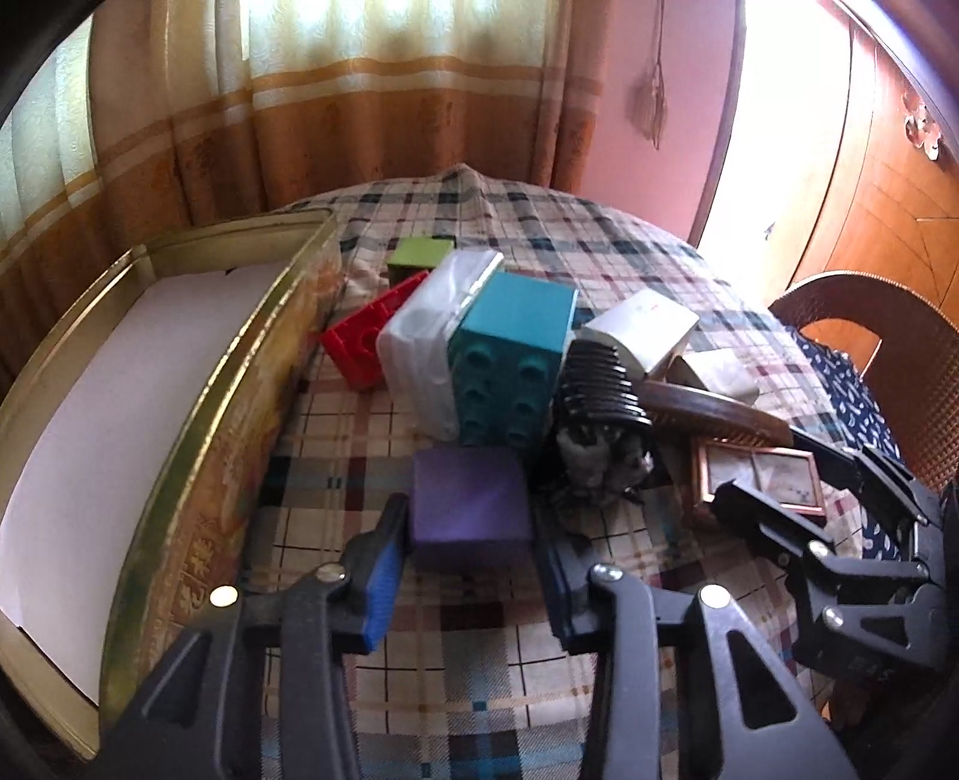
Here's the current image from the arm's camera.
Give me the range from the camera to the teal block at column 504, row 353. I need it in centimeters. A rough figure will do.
11 cm.
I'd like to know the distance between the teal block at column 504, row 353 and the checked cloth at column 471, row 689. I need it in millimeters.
105 mm.
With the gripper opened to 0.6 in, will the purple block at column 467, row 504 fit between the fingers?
No.
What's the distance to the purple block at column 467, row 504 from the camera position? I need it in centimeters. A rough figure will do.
11 cm.
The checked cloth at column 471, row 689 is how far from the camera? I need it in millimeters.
90 mm.
